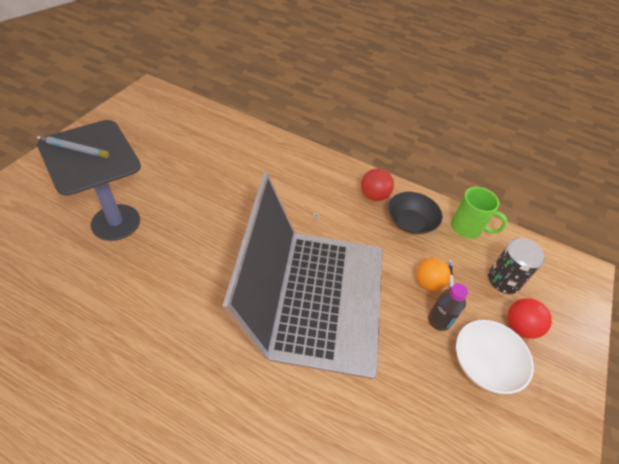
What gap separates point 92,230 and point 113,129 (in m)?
0.230

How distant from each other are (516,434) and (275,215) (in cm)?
58.6

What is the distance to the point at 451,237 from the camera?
3.360ft

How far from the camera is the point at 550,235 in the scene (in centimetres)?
197.6

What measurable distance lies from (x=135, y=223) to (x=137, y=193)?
0.099m

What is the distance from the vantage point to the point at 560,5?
361.2 cm

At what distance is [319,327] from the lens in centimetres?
83.5

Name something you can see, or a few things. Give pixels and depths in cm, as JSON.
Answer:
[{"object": "mug", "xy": [475, 218], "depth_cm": 97.5}, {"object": "bowl", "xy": [494, 357], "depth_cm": 83.8}]

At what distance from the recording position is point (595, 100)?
2.734 m

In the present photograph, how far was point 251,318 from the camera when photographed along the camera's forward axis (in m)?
0.735

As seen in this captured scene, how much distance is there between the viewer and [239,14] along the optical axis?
3.021m

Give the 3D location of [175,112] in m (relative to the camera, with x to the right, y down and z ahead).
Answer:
(-0.376, -0.335, 1.224)

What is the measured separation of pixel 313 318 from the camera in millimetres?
846

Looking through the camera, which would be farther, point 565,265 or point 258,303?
point 565,265

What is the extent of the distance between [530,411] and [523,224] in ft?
4.595

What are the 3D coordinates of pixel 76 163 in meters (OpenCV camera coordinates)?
(-0.420, -0.123, 0.788)

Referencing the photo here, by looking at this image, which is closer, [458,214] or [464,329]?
[464,329]

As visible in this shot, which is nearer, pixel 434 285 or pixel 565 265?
pixel 434 285
